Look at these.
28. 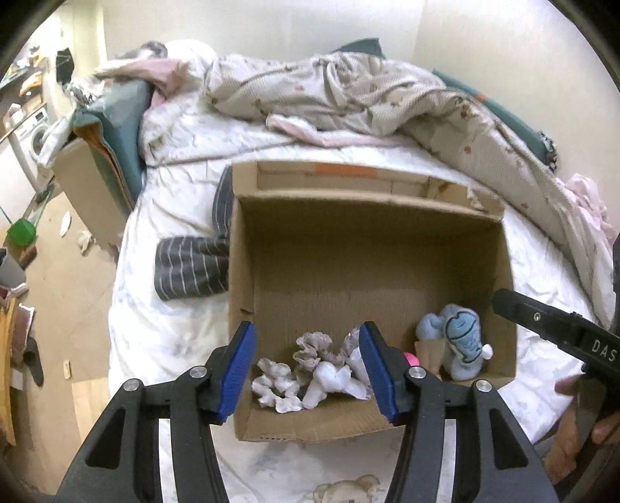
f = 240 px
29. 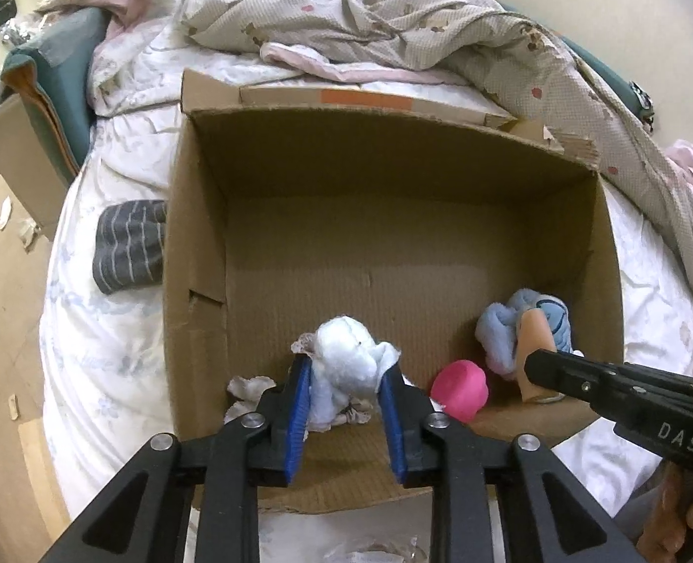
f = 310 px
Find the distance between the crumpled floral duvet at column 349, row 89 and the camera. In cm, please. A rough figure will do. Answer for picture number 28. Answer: 58 cm
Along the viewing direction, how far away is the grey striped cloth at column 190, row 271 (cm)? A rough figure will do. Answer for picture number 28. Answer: 28 cm
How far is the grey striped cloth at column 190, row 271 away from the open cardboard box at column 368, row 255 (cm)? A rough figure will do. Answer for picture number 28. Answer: 22 cm
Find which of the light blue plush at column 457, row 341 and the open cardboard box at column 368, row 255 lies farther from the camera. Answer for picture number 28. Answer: The open cardboard box
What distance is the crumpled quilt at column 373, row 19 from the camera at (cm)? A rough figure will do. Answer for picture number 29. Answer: 46 cm
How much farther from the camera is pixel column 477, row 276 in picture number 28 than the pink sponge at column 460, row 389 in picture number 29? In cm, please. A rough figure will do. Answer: 6 cm
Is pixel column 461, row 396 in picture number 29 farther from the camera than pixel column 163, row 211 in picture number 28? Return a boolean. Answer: False
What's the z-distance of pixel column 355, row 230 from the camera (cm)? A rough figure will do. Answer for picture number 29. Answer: 23 cm
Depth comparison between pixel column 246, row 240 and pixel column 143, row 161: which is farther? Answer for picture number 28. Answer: Pixel column 143, row 161
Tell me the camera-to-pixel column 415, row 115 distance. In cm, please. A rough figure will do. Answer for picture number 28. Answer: 53 cm
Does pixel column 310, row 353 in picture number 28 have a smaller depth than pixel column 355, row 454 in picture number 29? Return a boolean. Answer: False
